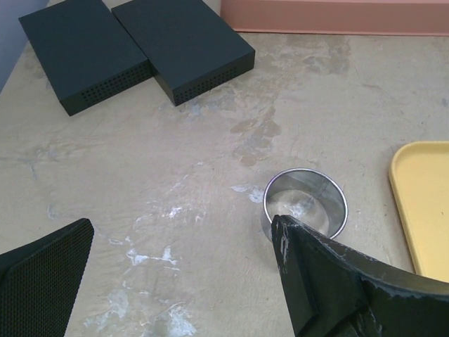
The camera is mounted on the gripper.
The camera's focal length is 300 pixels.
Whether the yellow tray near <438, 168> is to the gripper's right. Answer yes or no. yes
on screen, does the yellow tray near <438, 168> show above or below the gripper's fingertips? above
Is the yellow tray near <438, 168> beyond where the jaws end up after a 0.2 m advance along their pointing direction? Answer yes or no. no
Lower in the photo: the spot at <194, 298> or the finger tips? the spot at <194, 298>
